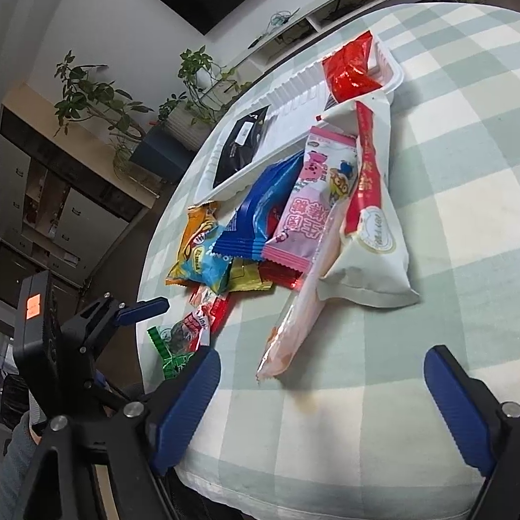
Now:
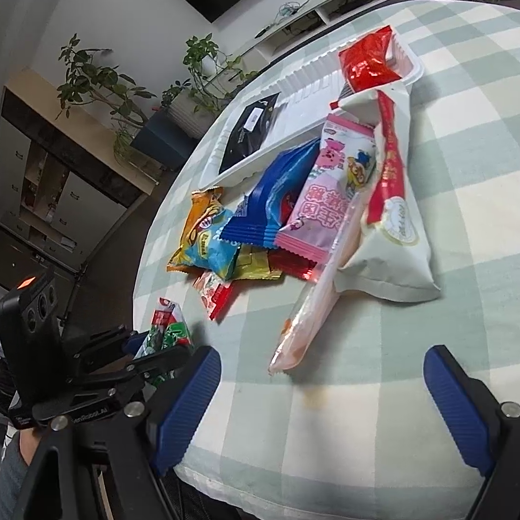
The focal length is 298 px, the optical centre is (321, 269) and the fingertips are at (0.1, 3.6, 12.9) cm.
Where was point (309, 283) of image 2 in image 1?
[294, 293]
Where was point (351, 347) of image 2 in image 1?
[336, 353]
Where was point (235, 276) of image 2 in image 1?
[230, 289]
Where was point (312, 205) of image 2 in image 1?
[296, 217]
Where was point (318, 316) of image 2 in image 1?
[303, 324]
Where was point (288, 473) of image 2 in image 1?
[281, 474]
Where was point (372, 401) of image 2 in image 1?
[357, 404]
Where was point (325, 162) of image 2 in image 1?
[308, 175]
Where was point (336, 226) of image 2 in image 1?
[318, 236]
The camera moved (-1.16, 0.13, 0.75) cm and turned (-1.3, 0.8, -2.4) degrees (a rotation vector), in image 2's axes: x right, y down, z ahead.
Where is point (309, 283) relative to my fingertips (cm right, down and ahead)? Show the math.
Same point in image 1: (294, 293)
Lens distortion: small
With the camera's turn undone = (294, 293) rotated by (1.3, -0.8, 2.4) degrees = (289, 285)
Parallax in x = 289 - 309 = -20 px
Pixels from centre = 289 - 321 = -32 px
Depth = (focal length × move right - pixels from centre × move ahead) / parallax = (298 × (-1.16) - (-32) × 0.75) / (-20) = (-345.68 - (-24)) / (-20) = -321.68 / (-20) = 16.1 cm
Right of the camera = (x - centre x) × depth / focal length = (309 - 321) × 16.1 / 298 = -0.6 cm
Down from the camera = (y - centre y) × depth / focal length = (283 - 269) × 16.1 / 298 = 0.8 cm
Offset = (right, down, depth) - fingertips = (-0.6, 0.8, 16.1) - (0.1, 3.6, 12.9) = (-0.7, -2.8, 3.2) cm
Is that point where the fingertips would close? no
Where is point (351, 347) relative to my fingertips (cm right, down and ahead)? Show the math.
Same point in image 1: (336, 353)
Lens distortion: small
With the camera's turn undone = (336, 353) rotated by (1.3, -0.8, 2.4) degrees = (328, 346)
Parallax in x = 328 - 351 = -23 px
Pixels from centre = 328 - 321 = 7 px
Depth = (focal length × move right - pixels from centre × move ahead) / parallax = (298 × (-1.16) - 7 × 0.75) / (-23) = (-345.68 - 5.25) / (-23) = -350.93 / (-23) = 15.3 cm
Right of the camera ≈ 1.6 cm
Down from the camera ≈ 4.2 cm
Offset = (right, down, depth) - fingertips = (1.6, 4.2, 15.3) - (0.1, 3.6, 12.9) = (1.5, 0.6, 2.4) cm
Is that point where the fingertips would close? no
